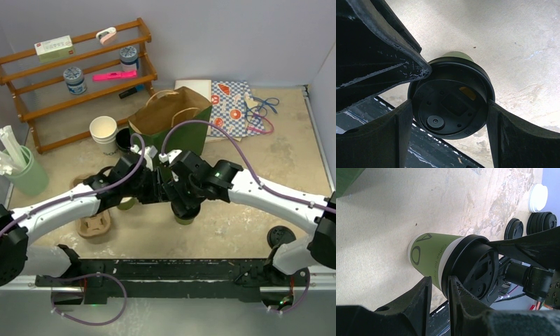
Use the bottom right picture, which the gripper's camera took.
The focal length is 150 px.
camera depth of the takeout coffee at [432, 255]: 7 in
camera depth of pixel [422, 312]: 4 in
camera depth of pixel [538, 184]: 19 in
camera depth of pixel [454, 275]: 6 in
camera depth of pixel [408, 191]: 9 in
